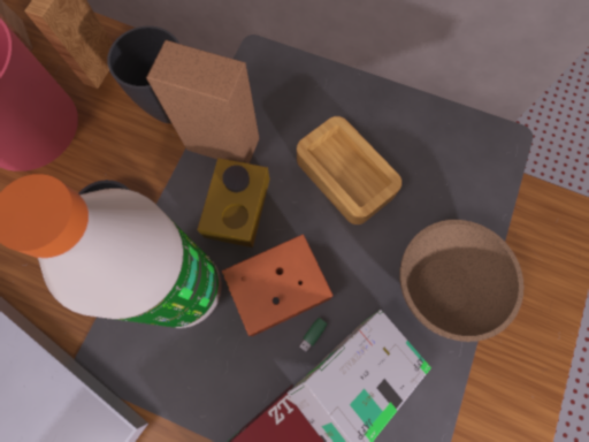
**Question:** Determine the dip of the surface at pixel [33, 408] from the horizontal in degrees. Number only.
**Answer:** 0

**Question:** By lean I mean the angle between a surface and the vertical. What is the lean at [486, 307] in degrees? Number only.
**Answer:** 35

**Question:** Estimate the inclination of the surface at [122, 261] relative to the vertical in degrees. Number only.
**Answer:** 26

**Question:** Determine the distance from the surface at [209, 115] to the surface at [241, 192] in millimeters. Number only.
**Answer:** 71

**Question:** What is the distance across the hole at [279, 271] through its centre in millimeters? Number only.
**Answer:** 7

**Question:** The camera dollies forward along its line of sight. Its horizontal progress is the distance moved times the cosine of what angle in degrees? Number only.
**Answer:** 73

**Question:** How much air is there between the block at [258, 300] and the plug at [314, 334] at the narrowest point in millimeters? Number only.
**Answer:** 9

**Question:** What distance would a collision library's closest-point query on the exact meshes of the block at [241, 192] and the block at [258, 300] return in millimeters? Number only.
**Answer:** 14

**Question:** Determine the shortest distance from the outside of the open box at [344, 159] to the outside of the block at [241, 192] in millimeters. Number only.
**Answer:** 30

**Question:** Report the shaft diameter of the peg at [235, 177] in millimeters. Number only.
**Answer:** 22

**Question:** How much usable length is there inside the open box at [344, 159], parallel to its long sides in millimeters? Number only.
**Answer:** 73

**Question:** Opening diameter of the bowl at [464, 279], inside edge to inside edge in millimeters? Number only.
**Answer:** 84

